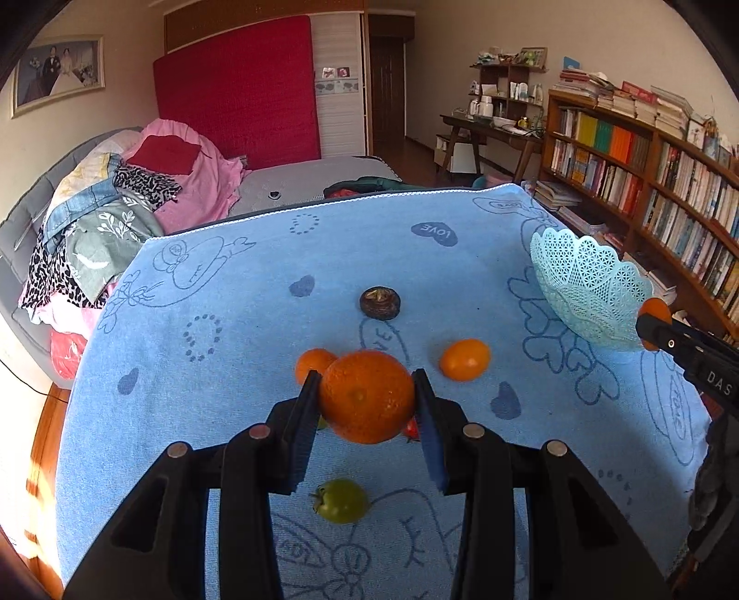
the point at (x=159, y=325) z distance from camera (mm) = 280
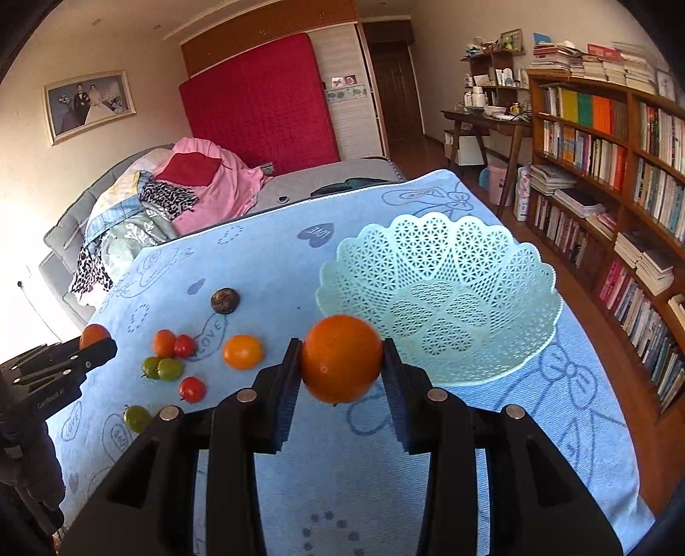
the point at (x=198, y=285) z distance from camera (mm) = 386
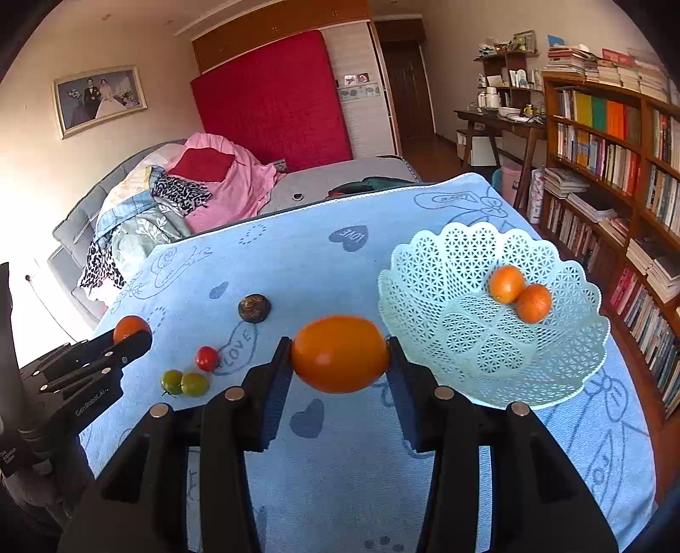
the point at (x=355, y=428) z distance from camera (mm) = 187
